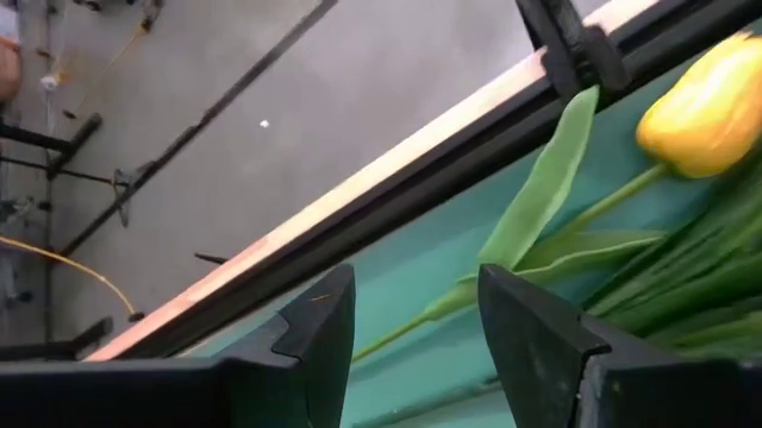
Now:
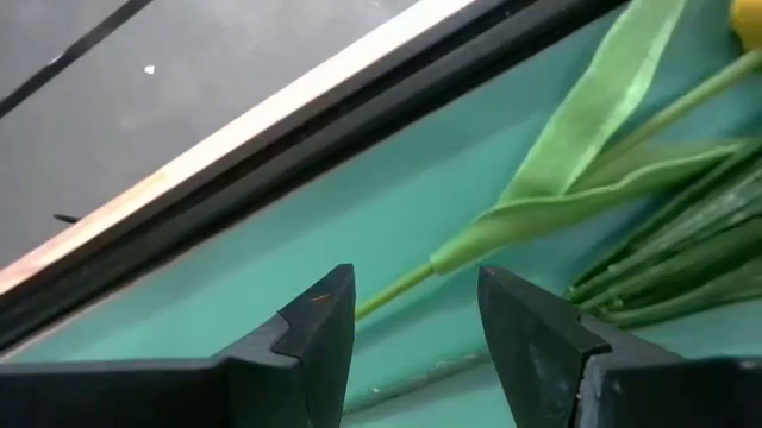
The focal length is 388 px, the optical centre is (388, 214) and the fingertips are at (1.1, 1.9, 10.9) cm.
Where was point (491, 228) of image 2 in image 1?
[463, 291]
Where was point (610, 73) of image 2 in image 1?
[541, 184]
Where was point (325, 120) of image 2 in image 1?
[369, 210]
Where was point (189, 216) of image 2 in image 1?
[285, 271]
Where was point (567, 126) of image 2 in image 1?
[512, 223]
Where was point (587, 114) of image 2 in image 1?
[525, 214]
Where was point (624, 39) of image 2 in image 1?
[550, 160]
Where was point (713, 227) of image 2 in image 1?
[623, 306]
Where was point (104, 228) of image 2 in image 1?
[235, 275]
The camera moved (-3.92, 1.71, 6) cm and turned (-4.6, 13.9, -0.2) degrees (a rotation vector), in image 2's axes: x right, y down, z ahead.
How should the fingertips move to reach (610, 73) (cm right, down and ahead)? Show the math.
In image 1: (541, 184)
Lens distortion: small
With the camera's turn undone = (541, 184) rotated by (4.6, -13.9, 0.2) degrees = (441, 155)
Parallax in x = 441 - 610 = -169 px
Pixels from centre = 441 - 388 = 53 px
Depth = (focal length * move right - pixels from centre * move ahead) / parallax = (388 * (-3.92) - 53 * 6) / (-169) = (-1520.96 - 318) / (-169) = -1838.96 / (-169) = 10.9 cm
Right of the camera = (x - centre x) * depth / focal length = (610 - 388) * 10.9 / 388 = 6.2 cm
Down from the camera = (y - centre y) * depth / focal length = (73 - 214) * 10.9 / 388 = -4.0 cm
Offset = (right, down, depth) - fingertips = (6.2, -4.0, 10.9) - (1.1, 1.9, 10.9) = (5.1, -5.9, 0.0) cm
Is that point where the fingertips would close? no
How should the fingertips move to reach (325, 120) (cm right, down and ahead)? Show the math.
In image 1: (369, 210)
Lens distortion: small
With the camera's turn undone = (369, 210) rotated by (4.6, -13.9, 0.2) degrees = (271, 178)
Parallax in y = 178 - 120 = 58 px
Pixels from centre = 178 - 214 = -36 px
Depth = (focal length * move down - pixels from centre * move ahead) / parallax = (388 * 1.71 - (-36) * 6) / 58 = (663.48 - (-216)) / 58 = 879.48 / 58 = 15.2 cm
Right of the camera = (x - centre x) * depth / focal length = (325 - 388) * 15.2 / 388 = -2.5 cm
Down from the camera = (y - centre y) * depth / focal length = (120 - 214) * 15.2 / 388 = -3.7 cm
Offset = (right, down, depth) - fingertips = (-2.5, -3.7, 15.2) - (1.1, 1.9, 10.9) = (-3.6, -5.6, 4.3) cm
Is that point where the fingertips would close? no
